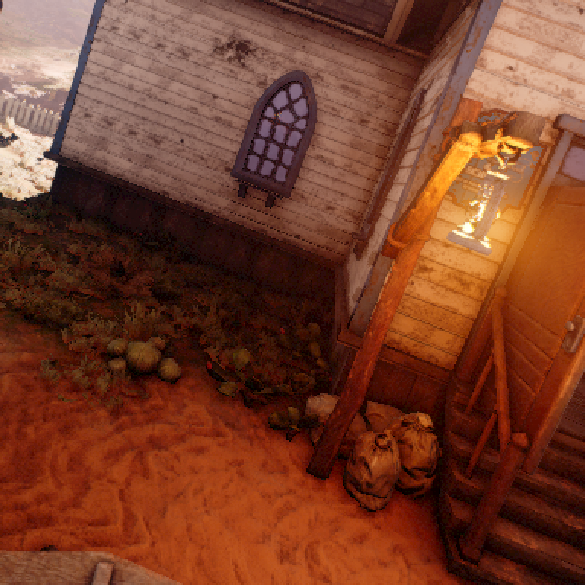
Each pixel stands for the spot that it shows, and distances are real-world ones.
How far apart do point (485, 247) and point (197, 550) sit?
8.33ft

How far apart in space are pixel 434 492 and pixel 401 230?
2729 mm

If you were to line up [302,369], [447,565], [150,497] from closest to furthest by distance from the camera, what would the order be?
1. [150,497]
2. [447,565]
3. [302,369]

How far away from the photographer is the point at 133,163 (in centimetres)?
907

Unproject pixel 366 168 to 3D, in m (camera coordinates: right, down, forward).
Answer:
(1.35, -2.32, 8.75)

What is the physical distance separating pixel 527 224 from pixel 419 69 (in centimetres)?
478

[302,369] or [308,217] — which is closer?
[302,369]

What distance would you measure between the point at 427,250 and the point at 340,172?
13.7ft

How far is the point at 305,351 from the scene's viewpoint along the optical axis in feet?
21.9

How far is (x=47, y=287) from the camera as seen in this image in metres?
5.78

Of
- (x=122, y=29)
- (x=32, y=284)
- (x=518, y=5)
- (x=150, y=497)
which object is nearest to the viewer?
(x=150, y=497)

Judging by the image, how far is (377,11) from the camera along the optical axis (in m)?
8.02

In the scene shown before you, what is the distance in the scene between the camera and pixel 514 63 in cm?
456

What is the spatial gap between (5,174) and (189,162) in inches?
178

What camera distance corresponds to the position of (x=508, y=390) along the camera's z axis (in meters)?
4.27

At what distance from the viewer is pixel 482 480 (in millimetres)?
4460

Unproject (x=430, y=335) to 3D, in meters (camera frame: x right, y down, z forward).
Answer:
(1.46, 0.42, 5.28)

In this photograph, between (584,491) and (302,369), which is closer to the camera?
(584,491)

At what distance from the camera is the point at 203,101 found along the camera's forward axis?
8.67m

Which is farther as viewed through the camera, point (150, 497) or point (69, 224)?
point (69, 224)

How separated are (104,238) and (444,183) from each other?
22.6 ft

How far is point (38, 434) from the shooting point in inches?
143

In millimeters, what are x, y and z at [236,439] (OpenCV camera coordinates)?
(-496, 1264, 4510)
